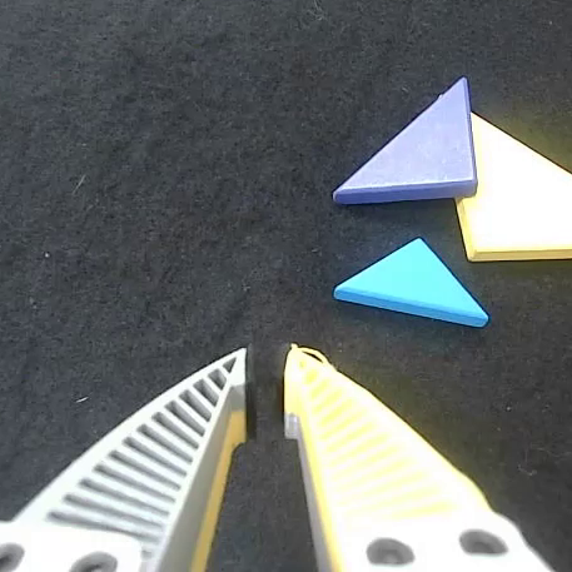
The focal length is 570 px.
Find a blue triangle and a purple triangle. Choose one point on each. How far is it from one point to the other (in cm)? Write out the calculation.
Blue triangle: pixel (411, 284), depth ≈ 18.1 cm
Purple triangle: pixel (417, 159), depth ≈ 19.8 cm
Offset in the image plane ≈ 4.3 cm
Depth offset = 19.8 - 18.1 = 1.7 cm
Distance = sqrt(offset in the image plane^2 + depth offset^2) = sqrt(4.3^2 + 1.7^2) = 4.6 cm
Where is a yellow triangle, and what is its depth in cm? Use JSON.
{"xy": [542, 209], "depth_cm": 19.3}
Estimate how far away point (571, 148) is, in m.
0.216
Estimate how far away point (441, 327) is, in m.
0.184
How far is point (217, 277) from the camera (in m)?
0.192
